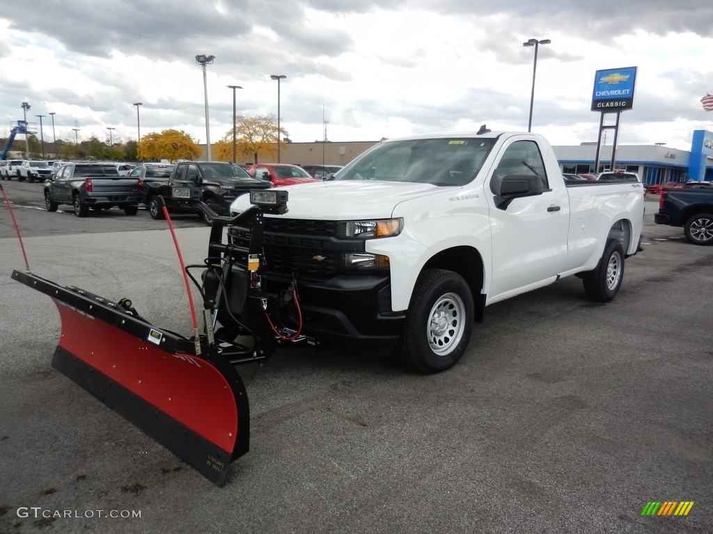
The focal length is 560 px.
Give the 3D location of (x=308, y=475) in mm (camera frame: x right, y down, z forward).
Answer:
(-271, 1171, 3158)

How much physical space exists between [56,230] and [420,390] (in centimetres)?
1300

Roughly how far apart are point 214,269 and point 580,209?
4.14m

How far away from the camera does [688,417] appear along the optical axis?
397 cm

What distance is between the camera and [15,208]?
21.4 meters

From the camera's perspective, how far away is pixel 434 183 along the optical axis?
5.01 m

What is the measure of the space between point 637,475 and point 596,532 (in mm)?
676

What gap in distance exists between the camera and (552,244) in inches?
230

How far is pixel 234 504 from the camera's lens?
9.48 ft

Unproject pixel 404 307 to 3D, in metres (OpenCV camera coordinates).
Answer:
(0.35, 0.29, 4.09)

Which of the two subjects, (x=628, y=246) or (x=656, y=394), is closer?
(x=656, y=394)

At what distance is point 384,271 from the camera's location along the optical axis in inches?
157

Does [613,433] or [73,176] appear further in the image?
[73,176]

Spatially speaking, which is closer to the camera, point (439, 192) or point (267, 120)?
point (439, 192)

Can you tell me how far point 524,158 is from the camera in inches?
222

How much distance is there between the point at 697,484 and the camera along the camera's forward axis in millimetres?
3111

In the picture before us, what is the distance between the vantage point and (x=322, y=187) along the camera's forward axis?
195 inches

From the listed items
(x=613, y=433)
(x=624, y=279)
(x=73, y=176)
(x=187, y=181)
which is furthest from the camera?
(x=73, y=176)

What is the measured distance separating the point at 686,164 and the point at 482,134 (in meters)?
75.4

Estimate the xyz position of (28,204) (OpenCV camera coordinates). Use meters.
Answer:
(-13.89, -2.67, 23.88)

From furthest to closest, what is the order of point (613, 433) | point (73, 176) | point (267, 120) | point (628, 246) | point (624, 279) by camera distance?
point (267, 120)
point (73, 176)
point (624, 279)
point (628, 246)
point (613, 433)

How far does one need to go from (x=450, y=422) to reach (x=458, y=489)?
2.63 feet

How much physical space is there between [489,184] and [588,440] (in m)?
2.30
